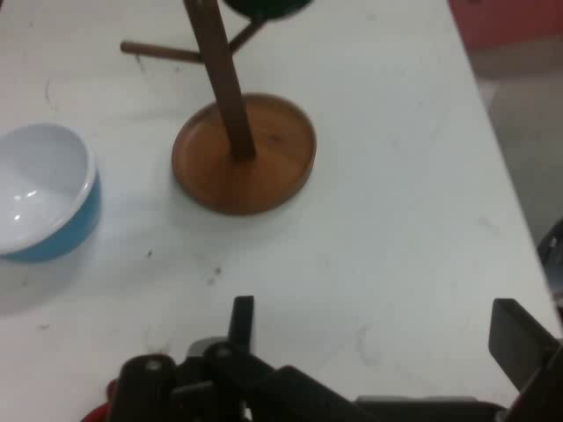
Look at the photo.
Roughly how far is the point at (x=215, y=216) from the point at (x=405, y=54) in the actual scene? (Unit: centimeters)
It comes to 28.5 centimeters.
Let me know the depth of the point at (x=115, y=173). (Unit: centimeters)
57.1 centimeters.
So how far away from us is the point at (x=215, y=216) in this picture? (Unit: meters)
Close to 0.524 meters.
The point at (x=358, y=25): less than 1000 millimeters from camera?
yes
